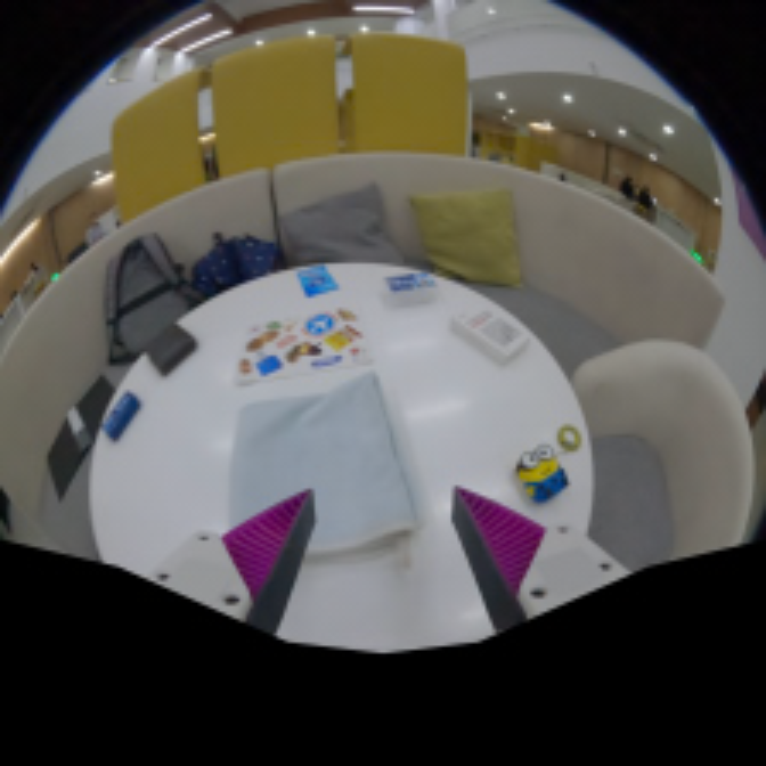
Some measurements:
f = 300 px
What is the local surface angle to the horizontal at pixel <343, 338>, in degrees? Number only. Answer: 0
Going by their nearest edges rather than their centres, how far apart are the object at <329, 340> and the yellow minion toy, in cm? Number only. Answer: 26
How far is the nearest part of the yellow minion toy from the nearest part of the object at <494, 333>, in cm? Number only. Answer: 16
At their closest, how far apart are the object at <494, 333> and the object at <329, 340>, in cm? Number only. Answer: 14
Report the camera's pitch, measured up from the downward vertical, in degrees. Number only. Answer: 42
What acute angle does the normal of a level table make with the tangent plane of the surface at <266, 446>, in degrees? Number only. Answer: 87
